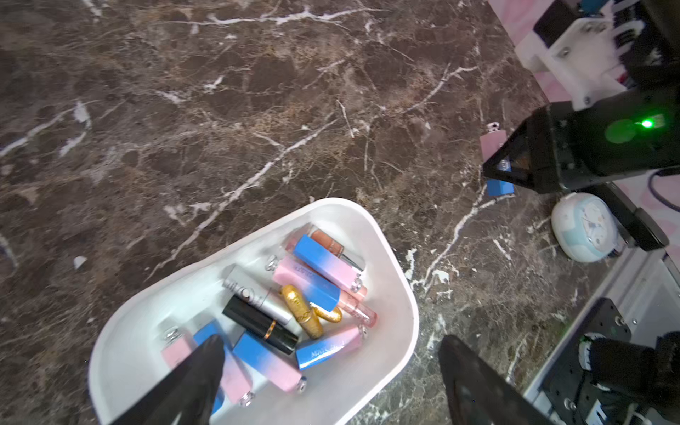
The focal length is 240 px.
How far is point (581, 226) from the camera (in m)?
0.361
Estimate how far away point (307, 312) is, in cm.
23.0
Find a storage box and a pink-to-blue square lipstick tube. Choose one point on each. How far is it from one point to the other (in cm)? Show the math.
Storage box: pixel (187, 298), depth ≈ 23.3 cm
Pink-to-blue square lipstick tube: pixel (315, 351), depth ≈ 24.1 cm
Offset across the image ≈ 13.5 cm
Depth offset = 24.1 − 23.3 = 0.8 cm
Straight-line distance = √(offset across the image² + depth offset²) = √(13.5² + 0.8²) = 13.5 cm
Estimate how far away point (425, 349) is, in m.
0.297
